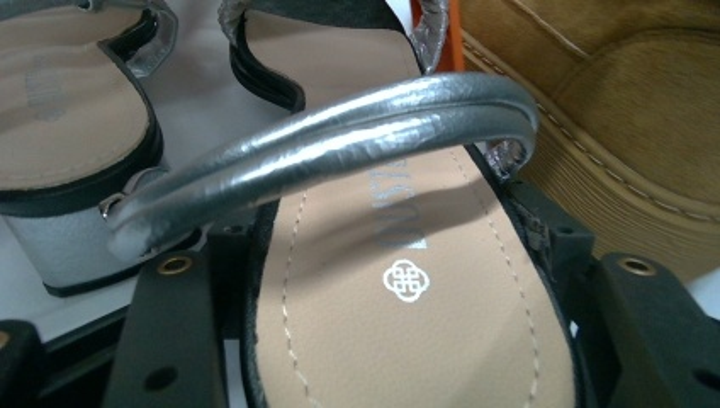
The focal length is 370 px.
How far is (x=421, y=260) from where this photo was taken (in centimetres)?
7.4

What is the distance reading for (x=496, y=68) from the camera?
0.642 feet

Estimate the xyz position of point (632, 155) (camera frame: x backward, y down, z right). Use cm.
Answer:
(-13.9, -1.9, 10.4)

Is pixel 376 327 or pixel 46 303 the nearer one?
pixel 376 327

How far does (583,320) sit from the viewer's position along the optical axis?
0.07 m

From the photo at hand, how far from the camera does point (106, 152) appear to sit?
10.1cm

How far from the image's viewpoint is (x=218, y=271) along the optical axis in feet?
0.25

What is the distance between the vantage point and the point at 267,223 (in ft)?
0.26

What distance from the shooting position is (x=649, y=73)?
0.13 m

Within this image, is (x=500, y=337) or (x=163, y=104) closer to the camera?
(x=500, y=337)

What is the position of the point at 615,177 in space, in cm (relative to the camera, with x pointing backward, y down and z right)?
(-14.5, -1.1, 10.1)

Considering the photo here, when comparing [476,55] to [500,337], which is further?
[476,55]

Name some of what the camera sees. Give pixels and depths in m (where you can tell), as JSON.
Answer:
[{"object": "silver strap", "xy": [323, 145]}, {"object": "sandal", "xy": [357, 339], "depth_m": 0.063}, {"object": "boot", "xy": [612, 128], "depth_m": 0.143}]

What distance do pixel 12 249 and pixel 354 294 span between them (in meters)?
0.14

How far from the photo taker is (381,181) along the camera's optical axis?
8.8 cm

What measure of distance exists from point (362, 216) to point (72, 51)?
145mm

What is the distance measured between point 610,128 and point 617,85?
16 mm

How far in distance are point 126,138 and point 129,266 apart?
47 mm
